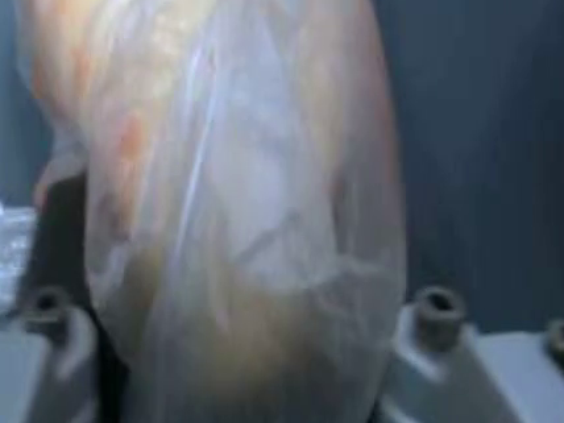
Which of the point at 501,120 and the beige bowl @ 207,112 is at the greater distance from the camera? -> The point at 501,120.
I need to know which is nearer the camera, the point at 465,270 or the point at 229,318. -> The point at 229,318.
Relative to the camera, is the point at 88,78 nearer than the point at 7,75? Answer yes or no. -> Yes.
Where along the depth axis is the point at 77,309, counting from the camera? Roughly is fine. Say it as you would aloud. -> Eight centimetres.
